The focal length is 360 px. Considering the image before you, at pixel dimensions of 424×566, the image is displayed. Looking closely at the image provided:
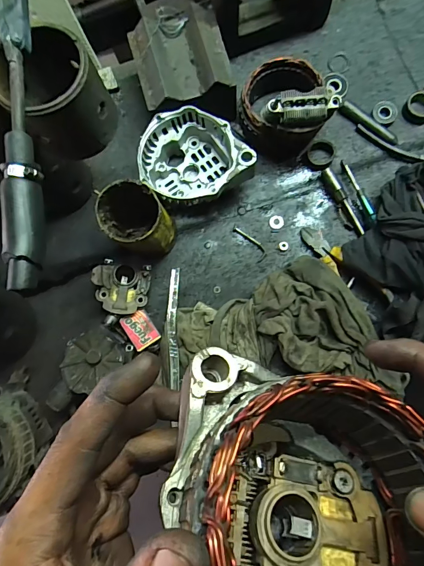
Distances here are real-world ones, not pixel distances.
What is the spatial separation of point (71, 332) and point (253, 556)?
426mm

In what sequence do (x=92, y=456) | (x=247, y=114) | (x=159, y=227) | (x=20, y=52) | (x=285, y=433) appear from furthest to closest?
(x=247, y=114) > (x=159, y=227) > (x=20, y=52) > (x=285, y=433) > (x=92, y=456)

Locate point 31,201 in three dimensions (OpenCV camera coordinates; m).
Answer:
(-0.144, -0.065, 0.294)

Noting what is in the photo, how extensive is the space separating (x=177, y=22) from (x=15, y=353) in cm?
48.7

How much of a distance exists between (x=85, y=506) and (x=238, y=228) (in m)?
0.41

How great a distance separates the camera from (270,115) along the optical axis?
1.429 feet

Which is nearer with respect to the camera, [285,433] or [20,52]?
[285,433]

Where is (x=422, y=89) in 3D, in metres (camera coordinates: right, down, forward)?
(0.314, -0.288, 0.529)

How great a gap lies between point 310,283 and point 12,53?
1.253 feet

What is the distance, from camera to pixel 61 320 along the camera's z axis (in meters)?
0.53

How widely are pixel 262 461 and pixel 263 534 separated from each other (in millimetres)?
35

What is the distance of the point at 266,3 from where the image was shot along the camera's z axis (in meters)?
0.53

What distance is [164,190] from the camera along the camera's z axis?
0.53 meters

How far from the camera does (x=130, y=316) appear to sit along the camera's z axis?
1.641 ft

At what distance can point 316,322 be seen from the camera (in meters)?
0.44

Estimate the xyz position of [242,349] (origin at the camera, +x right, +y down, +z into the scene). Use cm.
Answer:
(4.2, 9.0, 48.3)

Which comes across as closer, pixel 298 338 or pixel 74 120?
pixel 74 120

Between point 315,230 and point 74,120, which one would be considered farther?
point 315,230

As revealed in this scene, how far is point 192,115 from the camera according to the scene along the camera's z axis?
1.640 feet

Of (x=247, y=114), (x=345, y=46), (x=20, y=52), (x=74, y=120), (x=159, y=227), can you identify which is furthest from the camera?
(x=345, y=46)

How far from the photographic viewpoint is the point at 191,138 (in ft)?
1.74

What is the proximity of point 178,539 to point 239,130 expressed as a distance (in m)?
0.54

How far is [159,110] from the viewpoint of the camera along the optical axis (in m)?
0.48
